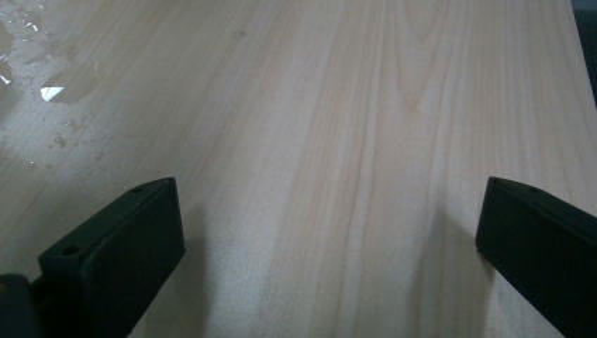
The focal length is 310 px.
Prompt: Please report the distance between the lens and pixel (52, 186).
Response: 0.104 meters.

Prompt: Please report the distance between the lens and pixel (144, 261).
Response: 0.066 meters.

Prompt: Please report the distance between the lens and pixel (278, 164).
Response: 0.110 meters.

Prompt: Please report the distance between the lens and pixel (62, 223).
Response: 0.098 meters.

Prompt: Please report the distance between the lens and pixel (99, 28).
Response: 0.142 meters.

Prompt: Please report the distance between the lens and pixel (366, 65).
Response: 0.133 meters.

